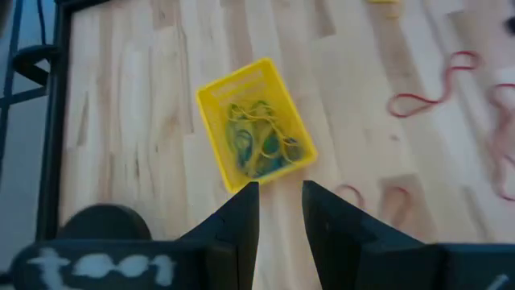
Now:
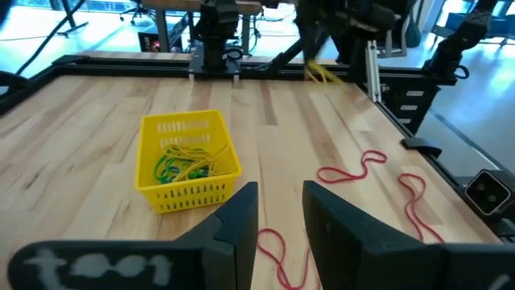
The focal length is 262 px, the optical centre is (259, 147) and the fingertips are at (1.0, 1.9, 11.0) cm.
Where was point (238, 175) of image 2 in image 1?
[313, 160]
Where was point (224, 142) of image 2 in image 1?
[282, 98]
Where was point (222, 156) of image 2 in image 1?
[284, 111]
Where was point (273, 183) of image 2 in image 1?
[343, 130]
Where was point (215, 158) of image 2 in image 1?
[278, 115]
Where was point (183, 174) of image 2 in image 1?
[258, 149]
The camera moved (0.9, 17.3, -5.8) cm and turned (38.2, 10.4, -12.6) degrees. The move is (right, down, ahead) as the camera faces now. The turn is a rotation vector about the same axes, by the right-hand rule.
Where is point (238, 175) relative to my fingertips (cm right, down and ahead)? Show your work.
Same point in image 1: (313, 160)
Lens distortion: small
Without the rotation = (313, 160) rotated by (-38.2, -10.4, 12.6) degrees = (243, 382)
Shift in y = 382 − 175 = 207 px
Pixels from centre = 382 − 147 = 235 px
Depth = (focal length × move down − pixels from centre × move ahead) ÷ shift = (262 × 17.3 − 235 × (-5.8)) ÷ 207 = (4532.6 − (-1363)) ÷ 207 = 5895.6 ÷ 207 = 28.5 cm
Right of the camera = (x − centre x) × depth ÷ focal length = (238 − 259) × 28.5 ÷ 262 = -2.3 cm
Down from the camera = (y − centre y) × depth ÷ focal length = (175 − 147) × 28.5 ÷ 262 = 3.0 cm
From the fingertips = (right, down, depth) − fingertips = (-2.3, 3.0, 28.5) − (1.0, 1.9, 11.0) = (-3.3, 1.1, 17.5) cm
Between the fingers? no
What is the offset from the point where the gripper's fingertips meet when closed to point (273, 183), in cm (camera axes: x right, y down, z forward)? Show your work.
Same point in image 1: (343, 130)
Lens distortion: small
Without the rotation = (343, 130) rotated by (-38.2, -10.4, 12.6) degrees = (284, 341)
Shift in y = 341 − 183 = 158 px
Pixels from centre = 341 − 147 = 194 px
Depth = (focal length × move down − pixels from centre × move ahead) ÷ shift = (262 × 17.3 − 194 × (-5.8)) ÷ 158 = (4532.6 − (-1125.2)) ÷ 158 = 5657.8 ÷ 158 = 35.8 cm
Right of the camera = (x − centre x) × depth ÷ focal length = (273 − 259) × 35.8 ÷ 262 = 1.9 cm
Down from the camera = (y − centre y) × depth ÷ focal length = (183 − 147) × 35.8 ÷ 262 = 4.9 cm
From the fingertips = (right, down, depth) − fingertips = (1.9, 4.9, 35.8) − (1.0, 1.9, 11.0) = (0.9, 3.0, 24.8) cm
Between the fingers? no
